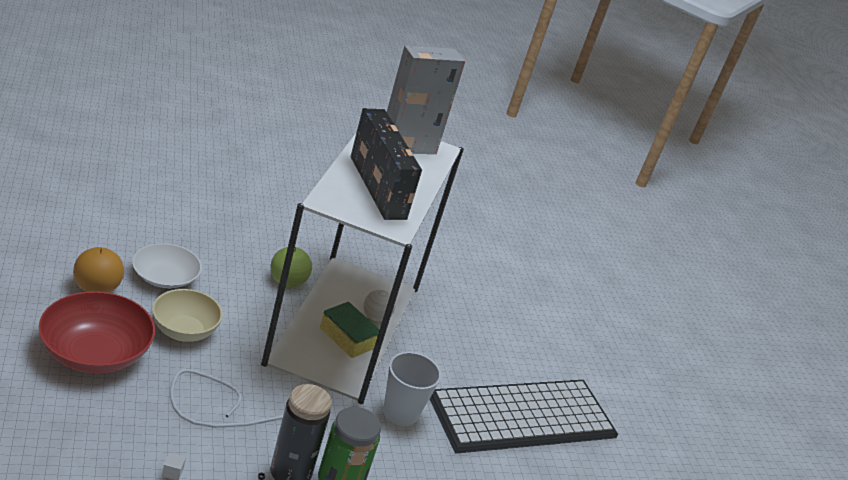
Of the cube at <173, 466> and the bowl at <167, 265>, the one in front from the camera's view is the cube.
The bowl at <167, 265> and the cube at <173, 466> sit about 0.47 meters from each other.
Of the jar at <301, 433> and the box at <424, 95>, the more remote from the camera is the box.
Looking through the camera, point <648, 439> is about 1.71 meters away.
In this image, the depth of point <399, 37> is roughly 2.83 meters.
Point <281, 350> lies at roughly 1.65 meters from the camera.
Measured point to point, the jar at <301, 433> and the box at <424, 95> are 0.56 meters apart.
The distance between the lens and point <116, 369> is 1.49 meters.
